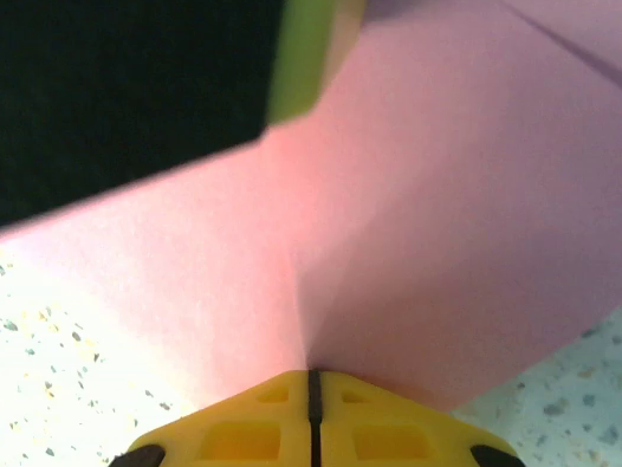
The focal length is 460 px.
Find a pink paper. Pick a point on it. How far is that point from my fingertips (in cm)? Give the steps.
Where the fingertips would meet: at (316, 396), depth: about 9.3 cm
Pink paper: at (416, 238), depth: about 7.8 cm
Ahead = object depth - fingertip depth = 7.8 - 9.3 = -1.5 cm
Right of the fingertips: about 1.7 cm
Down from the fingertips: about -3.2 cm
Straight-line distance = sqrt(ahead^2 + right^2 + down^2) = sqrt((-1.5)^2 + 1.7^2 + (-3.2)^2) = 3.9 cm
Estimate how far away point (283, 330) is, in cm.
9.1
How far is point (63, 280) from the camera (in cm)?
10.5
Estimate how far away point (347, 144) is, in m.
0.076
